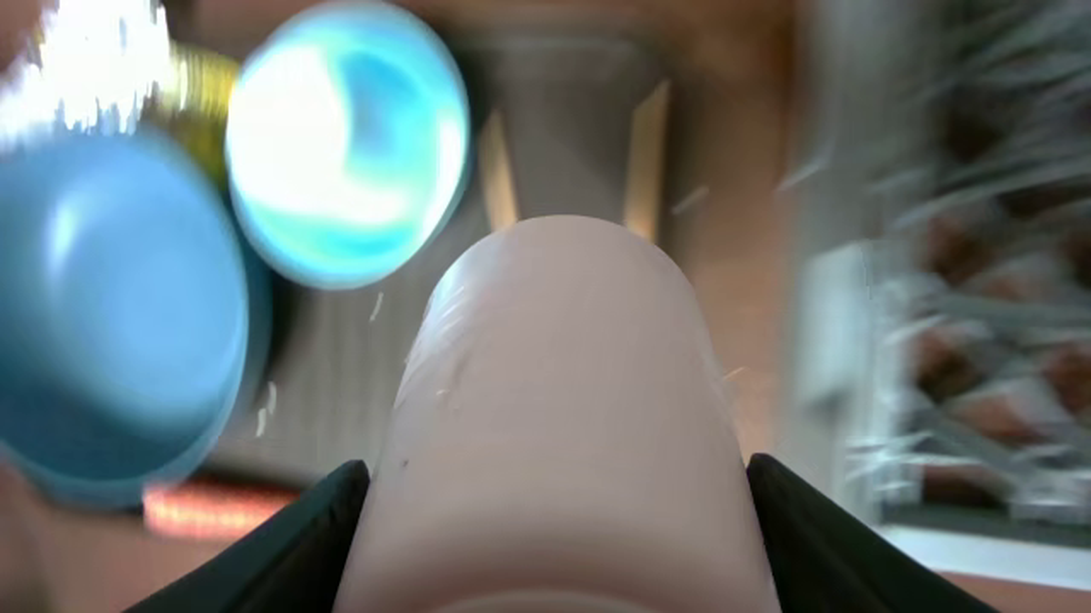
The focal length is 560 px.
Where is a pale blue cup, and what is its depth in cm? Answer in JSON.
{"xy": [350, 109], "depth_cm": 21.5}
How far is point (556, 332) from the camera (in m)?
0.09
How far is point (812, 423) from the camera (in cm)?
27.2
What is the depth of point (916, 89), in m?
0.25
